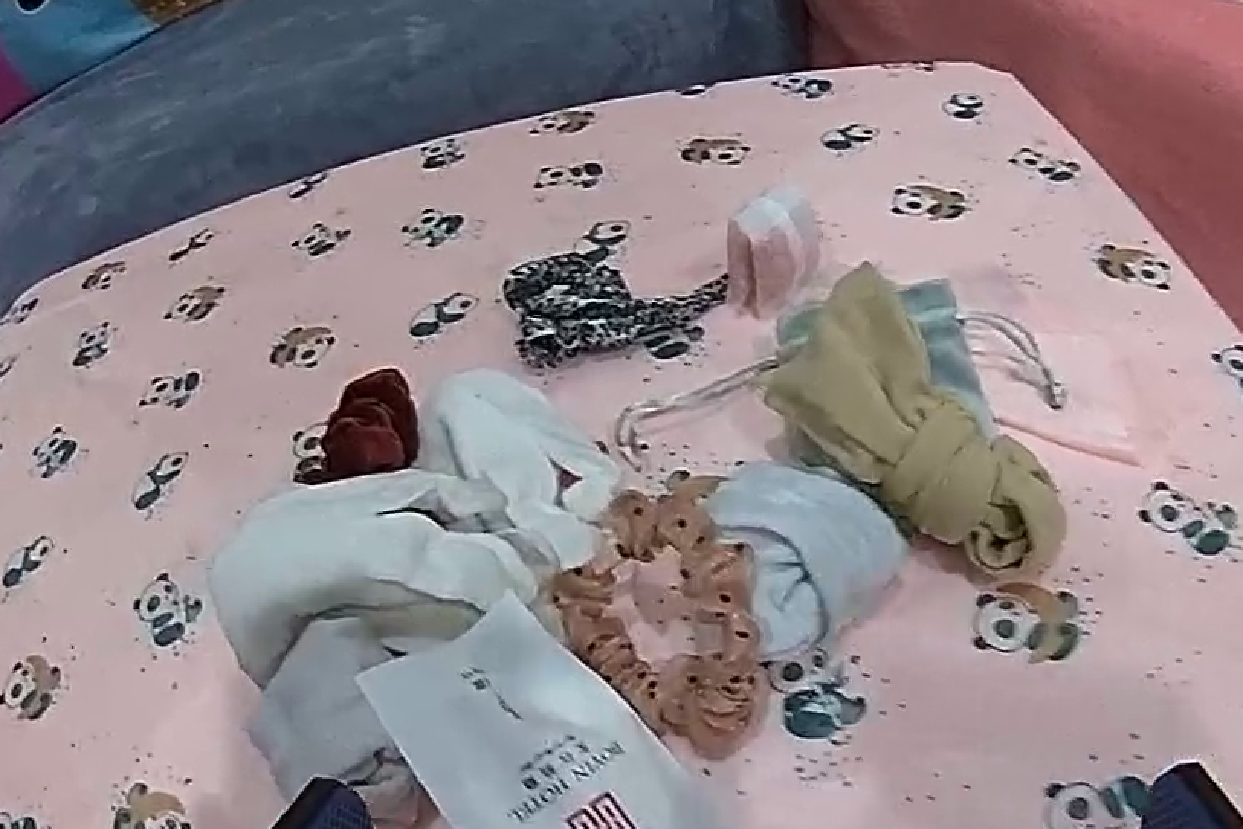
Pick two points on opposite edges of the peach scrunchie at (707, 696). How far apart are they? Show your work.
True size ~ 7.3 cm
Edges: (630, 492), (693, 745)
Size in pixels = sqrt((693 - 630)**2 + (745 - 492)**2) = 261 px
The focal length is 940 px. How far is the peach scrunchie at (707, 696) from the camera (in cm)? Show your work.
Distance = focal length * true size / size in pixels = 940 * 7.3 / 261 = 26.3 cm
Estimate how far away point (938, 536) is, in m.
0.287
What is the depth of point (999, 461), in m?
0.280
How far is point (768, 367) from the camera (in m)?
0.354
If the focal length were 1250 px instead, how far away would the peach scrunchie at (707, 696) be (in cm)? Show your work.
Distance = focal length * true size / size in pixels = 1250 * 7.3 / 261 = 35.0 cm
